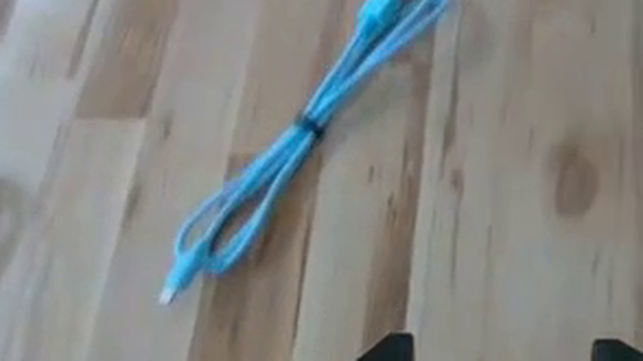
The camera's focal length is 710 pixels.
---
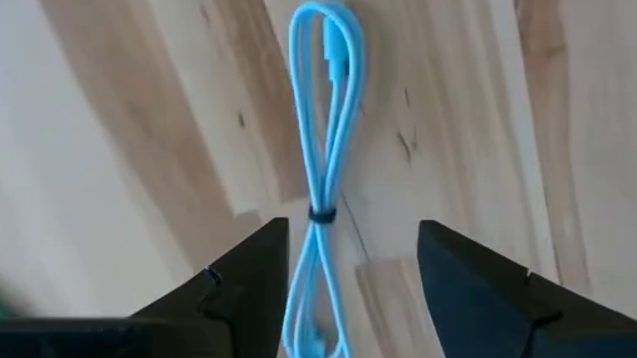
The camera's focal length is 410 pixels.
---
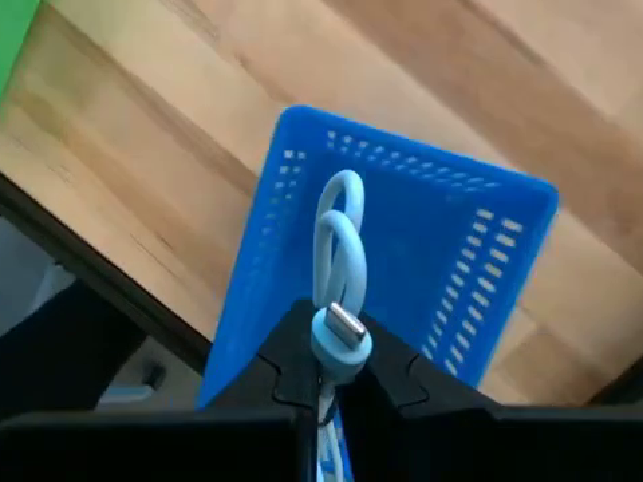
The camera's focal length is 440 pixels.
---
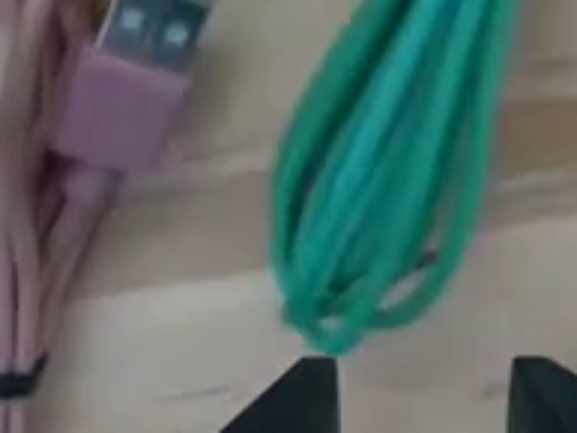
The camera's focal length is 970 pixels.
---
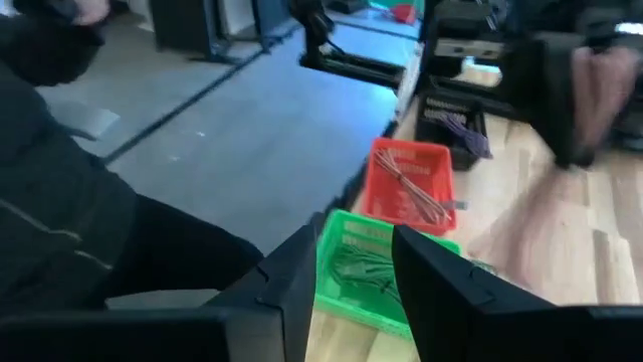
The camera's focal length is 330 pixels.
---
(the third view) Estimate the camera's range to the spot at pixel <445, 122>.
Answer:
22.7 cm
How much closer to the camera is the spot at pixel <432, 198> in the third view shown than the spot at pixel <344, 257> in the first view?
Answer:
7.1 cm
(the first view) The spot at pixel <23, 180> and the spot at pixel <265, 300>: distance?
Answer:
13.8 cm
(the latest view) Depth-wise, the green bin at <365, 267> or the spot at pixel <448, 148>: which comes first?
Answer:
The green bin at <365, 267>
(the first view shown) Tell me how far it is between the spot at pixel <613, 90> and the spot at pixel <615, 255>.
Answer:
7.6 cm
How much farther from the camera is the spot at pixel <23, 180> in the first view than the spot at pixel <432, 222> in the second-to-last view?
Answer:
22.2 cm
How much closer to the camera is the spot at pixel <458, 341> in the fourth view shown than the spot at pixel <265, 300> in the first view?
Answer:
14.1 cm
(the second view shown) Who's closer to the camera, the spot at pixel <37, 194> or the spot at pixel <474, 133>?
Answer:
The spot at pixel <474, 133>
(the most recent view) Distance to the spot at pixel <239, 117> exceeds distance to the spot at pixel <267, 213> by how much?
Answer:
52.4 cm
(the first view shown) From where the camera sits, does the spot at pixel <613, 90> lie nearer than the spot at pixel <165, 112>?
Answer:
Yes
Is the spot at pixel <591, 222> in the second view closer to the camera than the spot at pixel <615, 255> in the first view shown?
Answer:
Yes
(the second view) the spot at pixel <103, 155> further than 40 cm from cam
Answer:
No
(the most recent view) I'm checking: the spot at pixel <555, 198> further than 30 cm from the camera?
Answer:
Yes
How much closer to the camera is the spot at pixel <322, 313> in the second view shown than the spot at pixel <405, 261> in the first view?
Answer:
8.7 cm
